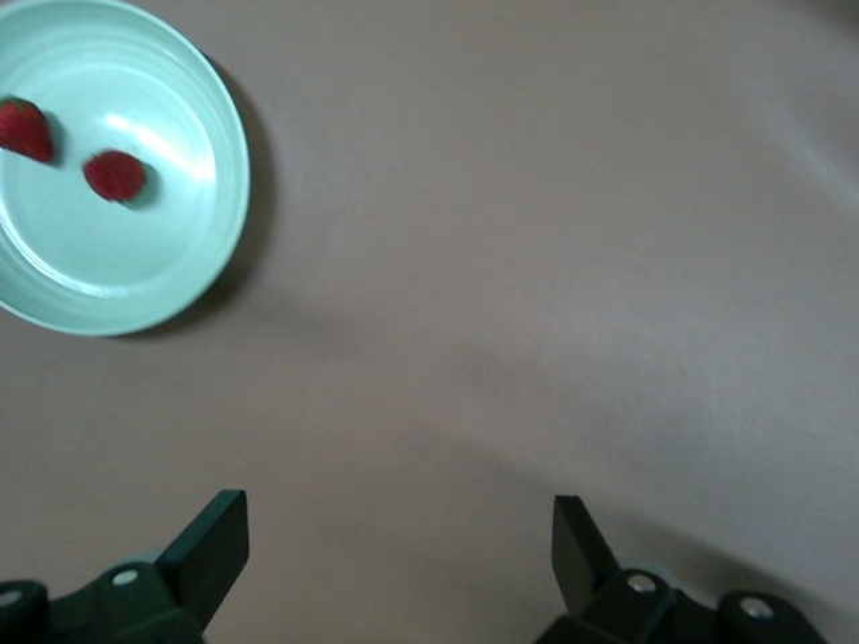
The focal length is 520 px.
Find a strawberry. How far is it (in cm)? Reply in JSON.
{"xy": [24, 133], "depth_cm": 30.9}
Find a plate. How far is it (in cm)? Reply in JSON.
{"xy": [90, 264], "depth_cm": 33.3}
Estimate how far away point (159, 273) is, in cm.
33.3
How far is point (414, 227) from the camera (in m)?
0.339
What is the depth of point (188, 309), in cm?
34.4
